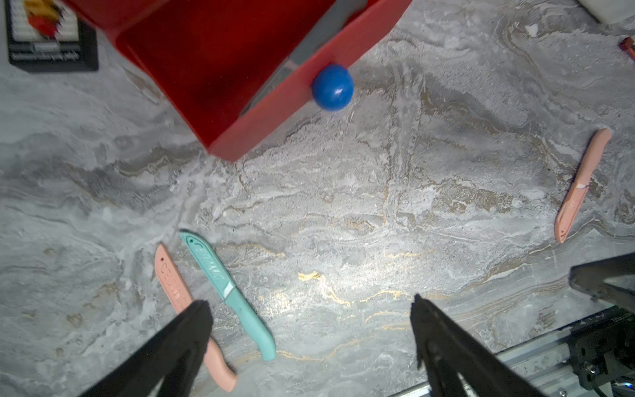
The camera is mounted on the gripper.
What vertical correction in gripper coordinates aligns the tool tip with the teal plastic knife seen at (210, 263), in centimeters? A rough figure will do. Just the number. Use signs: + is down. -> 10
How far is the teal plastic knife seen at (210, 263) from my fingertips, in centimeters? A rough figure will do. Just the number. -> 20
